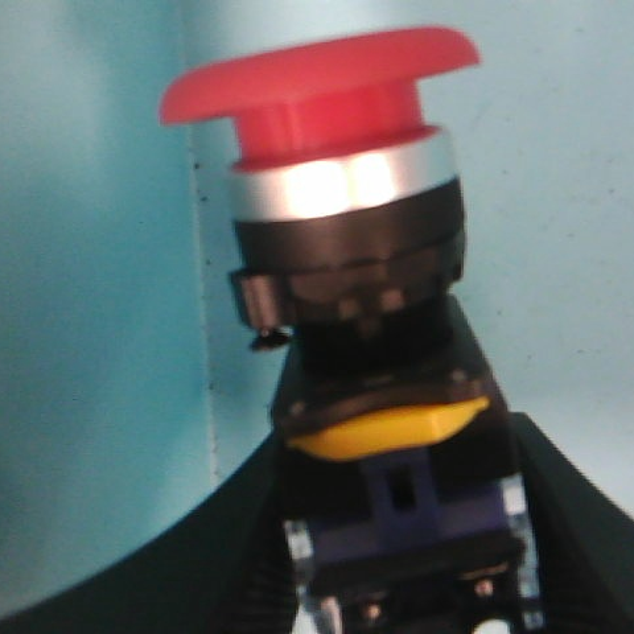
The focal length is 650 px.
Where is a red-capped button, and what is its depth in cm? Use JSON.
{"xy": [312, 99], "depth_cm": 7.4}
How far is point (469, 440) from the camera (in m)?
0.084
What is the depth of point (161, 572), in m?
0.066
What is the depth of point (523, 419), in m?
0.112
